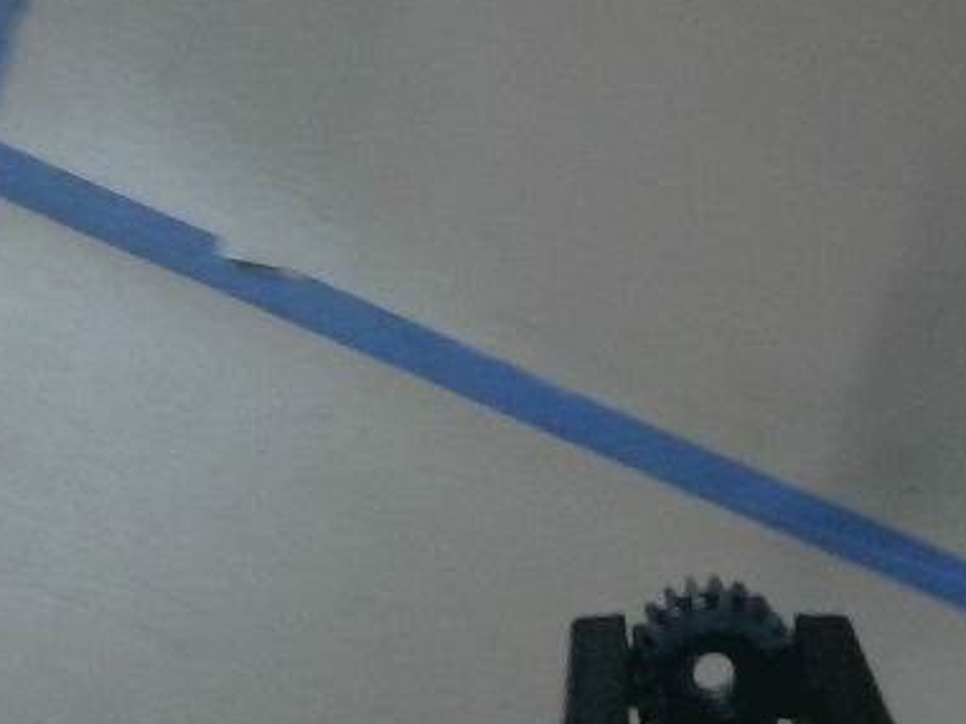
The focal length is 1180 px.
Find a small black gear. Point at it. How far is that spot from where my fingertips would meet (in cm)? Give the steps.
Where the fingertips would meet: pixel (709, 692), depth ≈ 16.0 cm
Small black gear: pixel (710, 646), depth ≈ 14.6 cm
Forward = object depth − fingertip depth = 14.6 − 16.0 = -1.4 cm
Right of the fingertips ≈ -0.1 cm
Down from the fingertips ≈ -1.1 cm
Distance = √(forward² + right² + down²) = √((-1.4)² + (-0.1)² + (-1.1)²) = 1.8 cm
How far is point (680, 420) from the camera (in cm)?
24.1
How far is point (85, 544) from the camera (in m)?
0.24
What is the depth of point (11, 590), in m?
0.24
